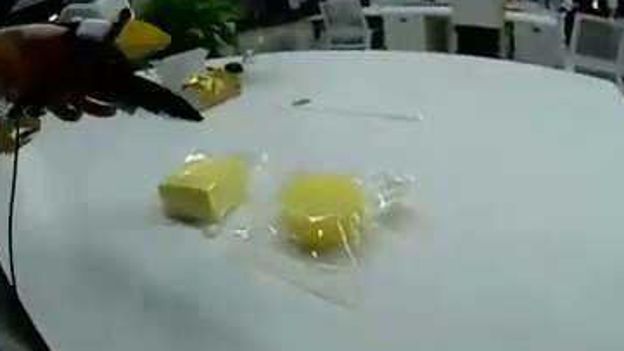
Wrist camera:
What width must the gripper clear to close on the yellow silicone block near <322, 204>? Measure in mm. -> I'd estimate 72 mm.
